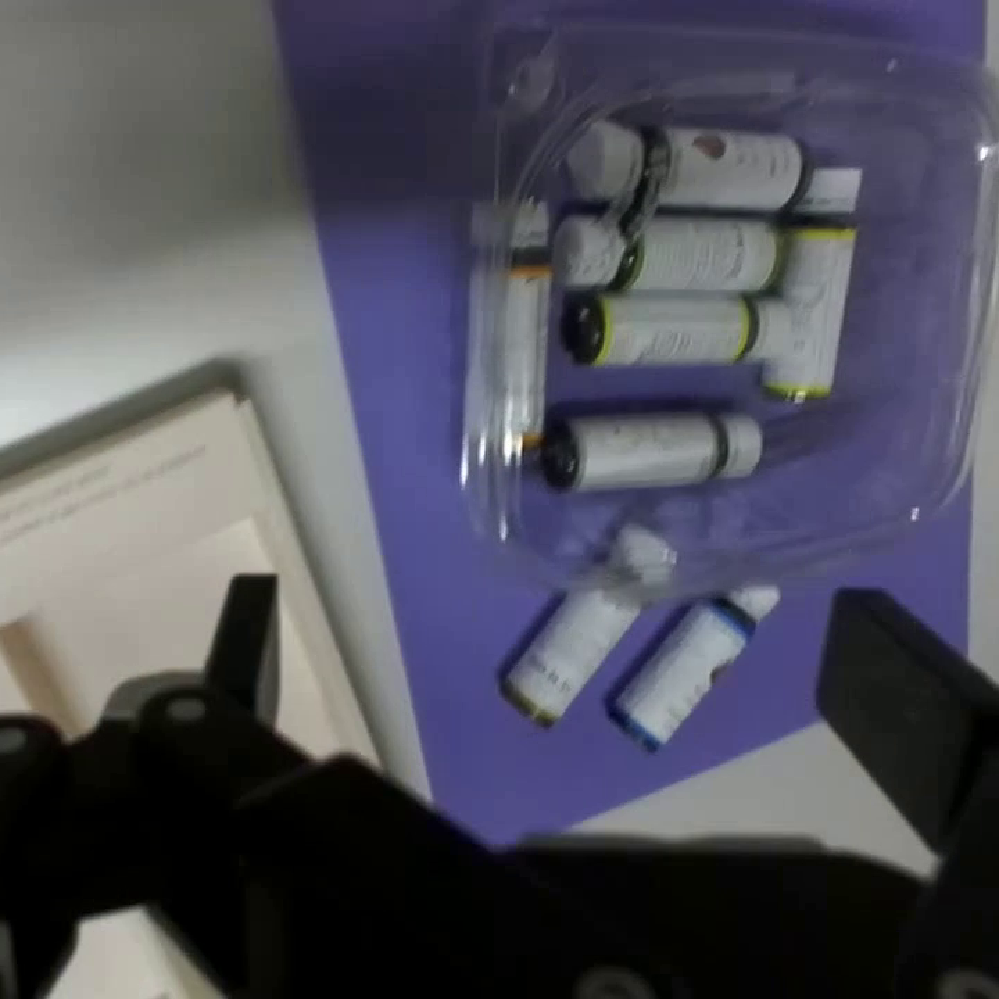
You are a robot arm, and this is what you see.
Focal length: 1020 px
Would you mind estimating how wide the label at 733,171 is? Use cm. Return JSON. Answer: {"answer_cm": 2.4}
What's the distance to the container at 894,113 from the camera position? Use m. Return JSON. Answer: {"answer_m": 0.369}
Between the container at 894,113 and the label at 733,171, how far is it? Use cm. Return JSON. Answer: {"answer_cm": 9.3}
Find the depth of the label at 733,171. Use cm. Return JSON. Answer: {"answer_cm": 32.5}
